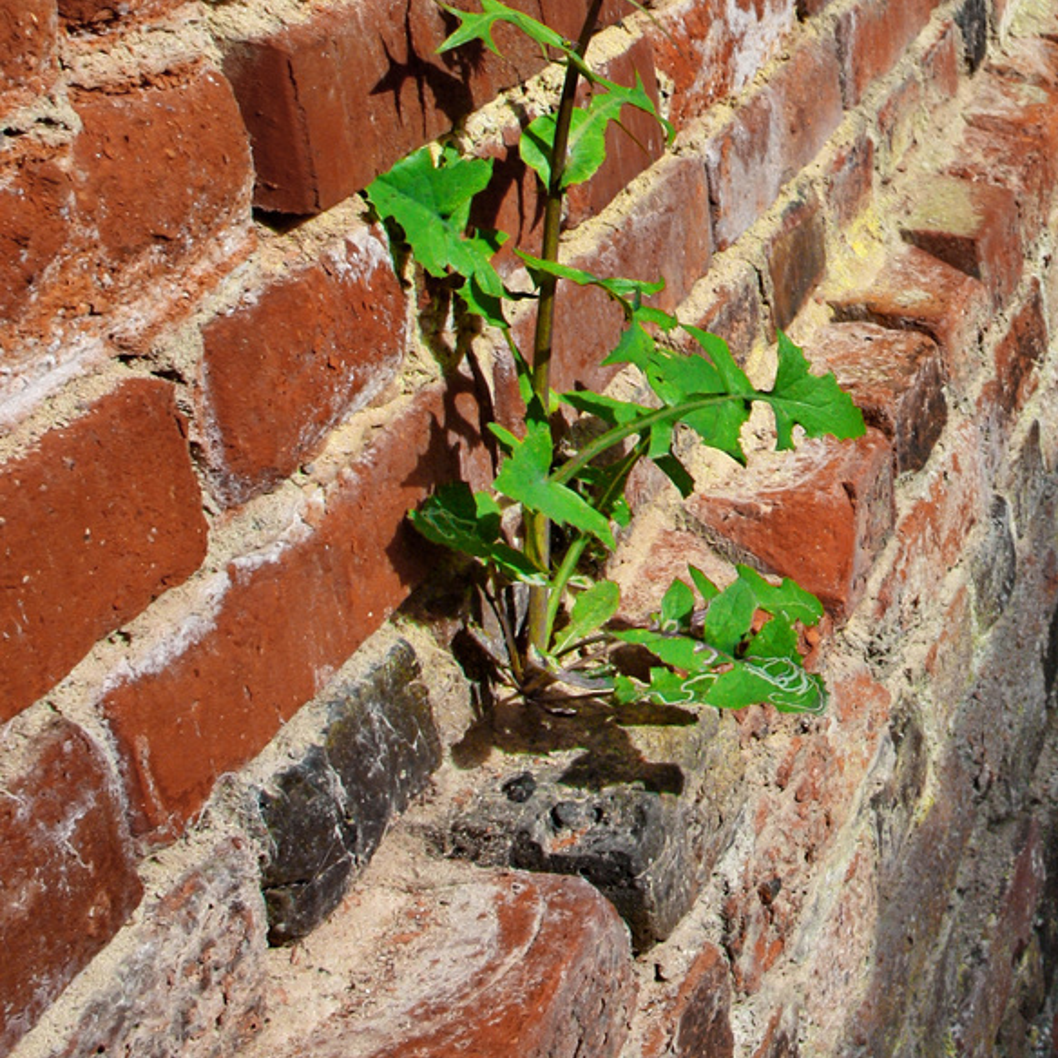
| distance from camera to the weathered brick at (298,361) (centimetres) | 86.4 |
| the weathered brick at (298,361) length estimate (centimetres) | 9.6 |
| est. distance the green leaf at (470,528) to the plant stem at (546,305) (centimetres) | 9.4 |
